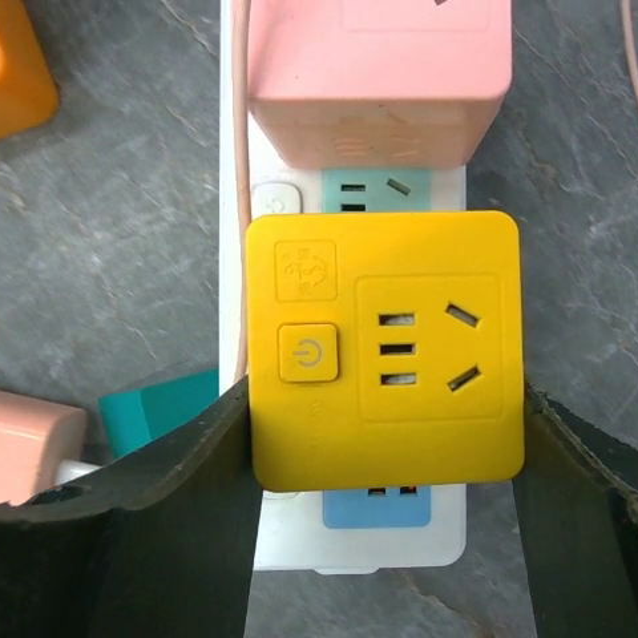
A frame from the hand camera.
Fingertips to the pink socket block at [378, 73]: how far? 7.5 cm
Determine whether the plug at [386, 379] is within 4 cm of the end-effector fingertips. yes
